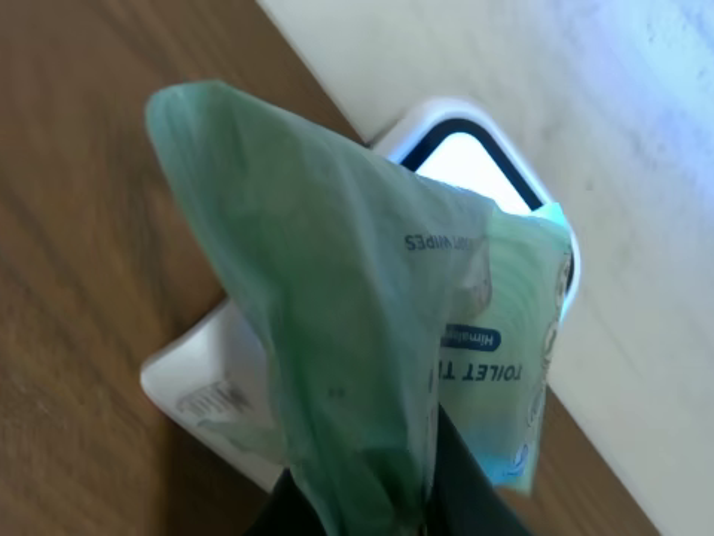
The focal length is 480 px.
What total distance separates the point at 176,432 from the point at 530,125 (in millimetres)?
178

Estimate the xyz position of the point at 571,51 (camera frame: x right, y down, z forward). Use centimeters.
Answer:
(7.9, -7.9, 17.3)

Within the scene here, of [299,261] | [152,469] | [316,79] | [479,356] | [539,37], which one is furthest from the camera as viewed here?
[316,79]

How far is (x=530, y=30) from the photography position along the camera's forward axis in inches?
6.95

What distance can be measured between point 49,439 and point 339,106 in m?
0.185

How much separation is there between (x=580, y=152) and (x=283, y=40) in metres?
0.144

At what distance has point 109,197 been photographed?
0.537ft

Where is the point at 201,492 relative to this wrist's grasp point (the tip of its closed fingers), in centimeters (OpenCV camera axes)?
(-5.4, 4.0, 6.6)

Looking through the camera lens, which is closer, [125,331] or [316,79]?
[125,331]

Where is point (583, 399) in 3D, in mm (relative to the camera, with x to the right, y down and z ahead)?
(136, 79, 284)

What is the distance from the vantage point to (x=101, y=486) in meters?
0.144

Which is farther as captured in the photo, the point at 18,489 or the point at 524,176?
the point at 524,176

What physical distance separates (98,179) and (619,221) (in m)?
0.203

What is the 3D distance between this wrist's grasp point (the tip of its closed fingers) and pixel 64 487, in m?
0.100

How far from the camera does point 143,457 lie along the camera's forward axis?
0.501 ft

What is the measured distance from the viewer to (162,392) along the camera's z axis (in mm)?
152

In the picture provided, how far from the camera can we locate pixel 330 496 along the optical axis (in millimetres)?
64

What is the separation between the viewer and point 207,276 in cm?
17.8

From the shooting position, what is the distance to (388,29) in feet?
0.677

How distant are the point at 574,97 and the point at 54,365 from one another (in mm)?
201

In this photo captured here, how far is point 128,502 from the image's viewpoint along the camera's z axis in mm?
148

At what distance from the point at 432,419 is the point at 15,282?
0.132m

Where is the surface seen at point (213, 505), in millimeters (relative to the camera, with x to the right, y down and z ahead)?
(-48, 79, 162)

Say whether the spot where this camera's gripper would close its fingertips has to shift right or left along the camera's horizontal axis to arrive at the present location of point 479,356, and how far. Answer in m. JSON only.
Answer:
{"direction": "right", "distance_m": 0.025}

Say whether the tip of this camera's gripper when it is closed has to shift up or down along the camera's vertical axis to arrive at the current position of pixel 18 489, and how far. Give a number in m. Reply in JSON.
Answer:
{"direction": "down", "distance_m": 0.026}

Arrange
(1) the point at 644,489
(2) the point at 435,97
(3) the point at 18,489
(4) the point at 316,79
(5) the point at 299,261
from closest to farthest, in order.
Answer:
(5) the point at 299,261 → (3) the point at 18,489 → (2) the point at 435,97 → (4) the point at 316,79 → (1) the point at 644,489

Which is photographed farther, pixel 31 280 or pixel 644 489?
pixel 644 489
